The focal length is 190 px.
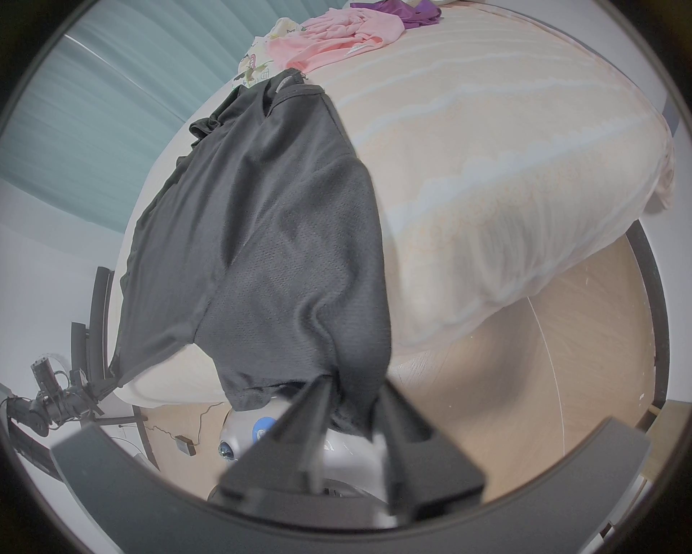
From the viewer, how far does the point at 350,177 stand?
10.2 centimetres

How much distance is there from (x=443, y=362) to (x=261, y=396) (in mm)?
507

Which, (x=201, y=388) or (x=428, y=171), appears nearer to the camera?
(x=428, y=171)

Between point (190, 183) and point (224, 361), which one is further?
point (190, 183)

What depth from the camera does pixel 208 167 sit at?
0.19 metres

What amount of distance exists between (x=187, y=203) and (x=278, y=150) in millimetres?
154

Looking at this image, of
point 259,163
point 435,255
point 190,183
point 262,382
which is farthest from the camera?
point 190,183

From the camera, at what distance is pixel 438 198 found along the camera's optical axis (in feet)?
0.30

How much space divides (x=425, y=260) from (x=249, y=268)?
10.0cm

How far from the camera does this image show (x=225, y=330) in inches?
4.35

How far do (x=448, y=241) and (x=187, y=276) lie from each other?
0.755ft

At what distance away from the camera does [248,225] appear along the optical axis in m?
0.14

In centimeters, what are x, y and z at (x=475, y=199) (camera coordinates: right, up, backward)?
(7.0, 4.1, -8.3)

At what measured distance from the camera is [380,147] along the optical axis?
112 mm

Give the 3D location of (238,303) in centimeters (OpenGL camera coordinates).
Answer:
(-6.7, -1.6, -10.7)

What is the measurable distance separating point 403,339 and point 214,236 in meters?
0.18

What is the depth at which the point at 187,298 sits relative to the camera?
0.497 feet

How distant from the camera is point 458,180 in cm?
8.8

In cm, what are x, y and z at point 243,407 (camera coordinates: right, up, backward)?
(-8.3, -10.7, -12.2)

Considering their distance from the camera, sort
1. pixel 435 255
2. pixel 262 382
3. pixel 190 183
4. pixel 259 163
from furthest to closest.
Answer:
pixel 190 183 > pixel 259 163 > pixel 262 382 > pixel 435 255

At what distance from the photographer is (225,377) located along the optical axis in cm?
11.9

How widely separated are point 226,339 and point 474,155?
198 millimetres

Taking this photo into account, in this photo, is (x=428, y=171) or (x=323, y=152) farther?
(x=323, y=152)
